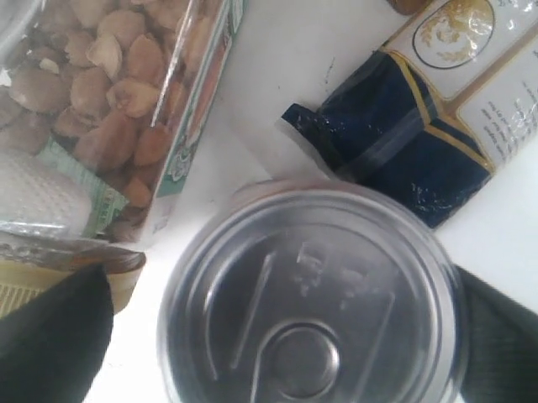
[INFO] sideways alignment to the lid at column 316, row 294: right: 0.01 metres
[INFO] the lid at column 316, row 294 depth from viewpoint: 0.10 metres
